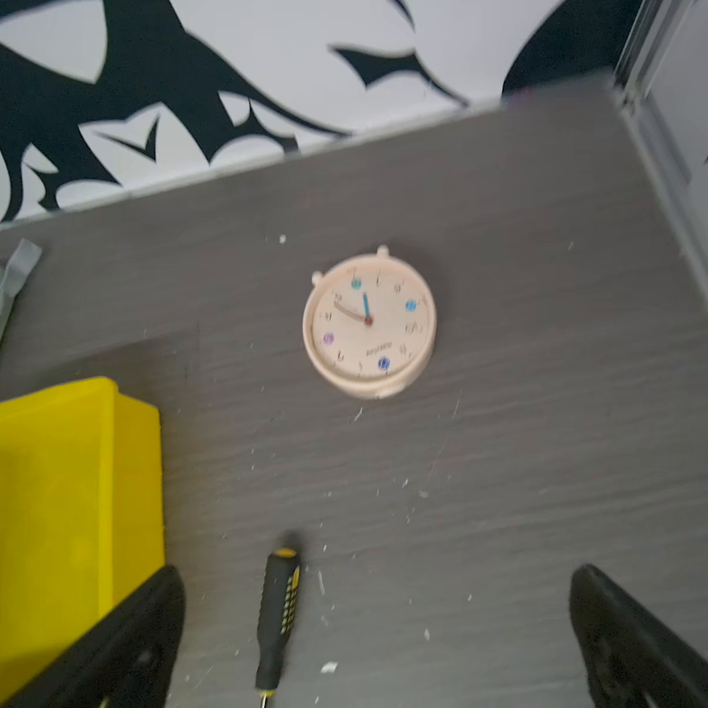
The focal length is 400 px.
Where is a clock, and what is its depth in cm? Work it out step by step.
Location: (371, 308)
Endpoints: (344, 261), (396, 392)
Size in the image = sqrt((396 - 344)^2 + (392 - 261)^2) = 141 px
Actual size: about 12.8 cm
Distance from the camera = focal length * actual size / size in the image = 400 * 12.8 / 141 = 36.3 cm
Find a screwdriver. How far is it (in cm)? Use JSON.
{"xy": [281, 576], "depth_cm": 31.3}
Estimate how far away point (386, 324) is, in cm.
36.1
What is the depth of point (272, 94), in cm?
44.1
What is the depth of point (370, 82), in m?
0.444
